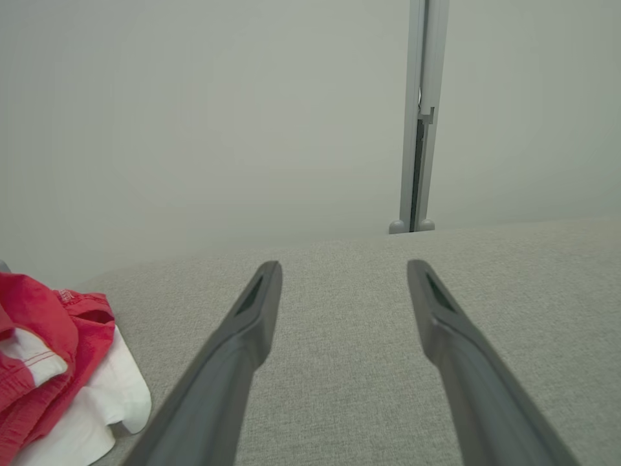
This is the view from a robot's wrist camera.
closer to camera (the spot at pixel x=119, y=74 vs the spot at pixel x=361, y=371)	the spot at pixel x=361, y=371
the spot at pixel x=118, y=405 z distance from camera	9.0in
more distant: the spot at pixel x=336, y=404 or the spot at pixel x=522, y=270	the spot at pixel x=522, y=270
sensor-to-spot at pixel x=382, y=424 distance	7.9in
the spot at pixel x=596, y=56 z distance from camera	24.0in
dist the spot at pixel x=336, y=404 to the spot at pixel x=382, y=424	1.4in
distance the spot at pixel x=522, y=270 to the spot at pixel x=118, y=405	15.6in
